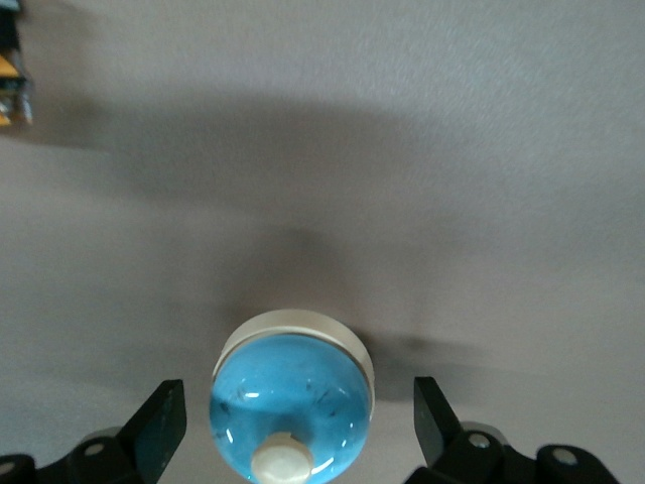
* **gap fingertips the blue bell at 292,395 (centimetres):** 4
